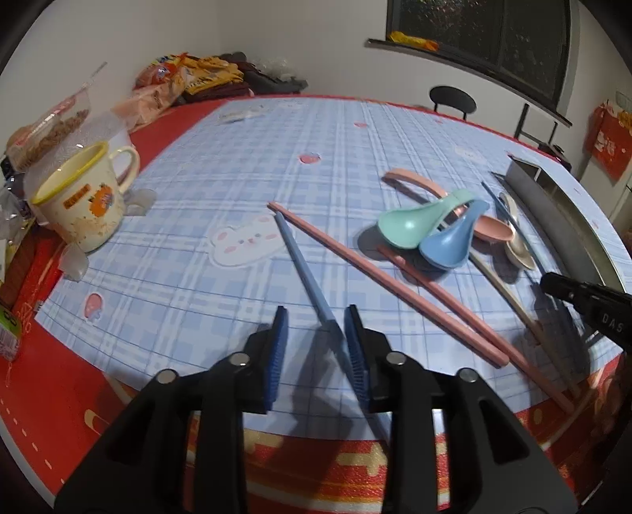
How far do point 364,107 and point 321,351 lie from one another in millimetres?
502

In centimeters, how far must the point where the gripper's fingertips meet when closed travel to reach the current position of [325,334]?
1.5

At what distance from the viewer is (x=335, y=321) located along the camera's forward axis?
0.467 ft

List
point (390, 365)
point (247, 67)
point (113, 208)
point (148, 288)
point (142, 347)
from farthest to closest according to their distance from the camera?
point (247, 67) → point (113, 208) → point (148, 288) → point (142, 347) → point (390, 365)

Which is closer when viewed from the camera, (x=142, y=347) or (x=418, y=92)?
(x=142, y=347)

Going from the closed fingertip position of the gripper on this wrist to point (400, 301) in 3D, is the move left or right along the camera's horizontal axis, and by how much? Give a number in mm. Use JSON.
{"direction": "right", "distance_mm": 56}

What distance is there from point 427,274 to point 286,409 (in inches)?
5.16

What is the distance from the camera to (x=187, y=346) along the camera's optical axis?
0.413 feet

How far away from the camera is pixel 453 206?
0.628 feet

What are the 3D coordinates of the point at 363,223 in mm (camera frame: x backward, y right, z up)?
(-199, 40, 25)

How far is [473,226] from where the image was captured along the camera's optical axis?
0.179m

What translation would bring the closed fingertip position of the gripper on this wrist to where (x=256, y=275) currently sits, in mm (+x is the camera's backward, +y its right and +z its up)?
(-33, -40, 20)

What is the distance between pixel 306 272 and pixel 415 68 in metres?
1.332

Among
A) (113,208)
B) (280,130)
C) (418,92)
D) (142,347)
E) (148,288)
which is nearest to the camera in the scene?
(142,347)

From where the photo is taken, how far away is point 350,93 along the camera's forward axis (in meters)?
1.069

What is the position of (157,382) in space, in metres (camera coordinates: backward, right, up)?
(-0.054, -0.048, -0.039)

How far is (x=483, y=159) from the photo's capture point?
0.325m

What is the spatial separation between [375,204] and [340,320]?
0.396 ft

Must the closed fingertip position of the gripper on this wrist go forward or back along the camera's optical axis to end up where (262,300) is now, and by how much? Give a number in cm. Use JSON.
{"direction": "forward", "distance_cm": 2.0}

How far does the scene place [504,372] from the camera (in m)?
0.112

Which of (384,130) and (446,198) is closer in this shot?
(446,198)

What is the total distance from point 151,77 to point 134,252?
64.5 cm

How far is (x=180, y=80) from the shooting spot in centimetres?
53.1

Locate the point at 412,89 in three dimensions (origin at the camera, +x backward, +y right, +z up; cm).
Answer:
(-100.3, 51.2, 87.6)

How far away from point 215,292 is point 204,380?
9.8cm

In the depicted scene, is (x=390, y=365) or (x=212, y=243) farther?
(x=212, y=243)

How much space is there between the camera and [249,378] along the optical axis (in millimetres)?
66
